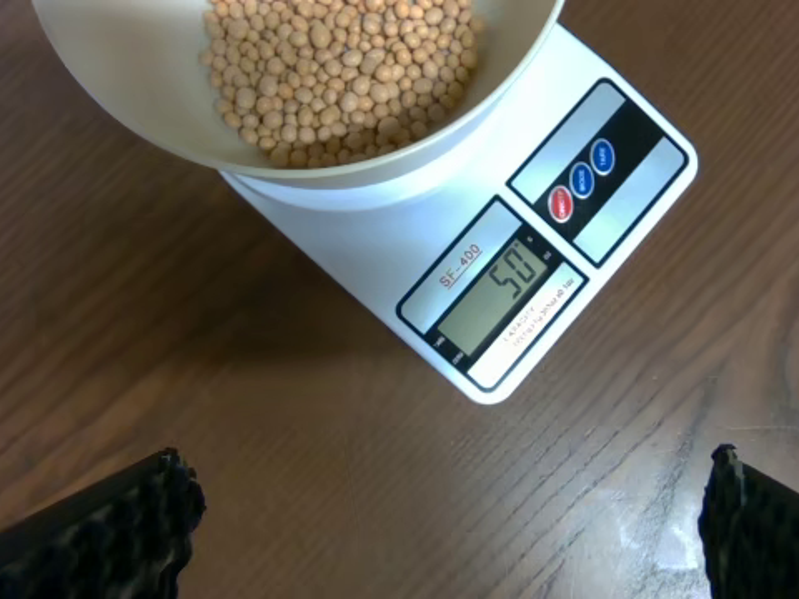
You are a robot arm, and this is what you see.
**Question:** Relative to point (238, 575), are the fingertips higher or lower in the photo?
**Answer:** Higher.

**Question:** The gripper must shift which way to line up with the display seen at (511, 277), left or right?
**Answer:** Right.

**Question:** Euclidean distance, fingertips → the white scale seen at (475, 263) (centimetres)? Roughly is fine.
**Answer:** Roughly 15 centimetres.

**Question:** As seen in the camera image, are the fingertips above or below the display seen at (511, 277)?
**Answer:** Below.

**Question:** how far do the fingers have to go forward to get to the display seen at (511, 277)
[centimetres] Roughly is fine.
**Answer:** Roughly 15 centimetres.

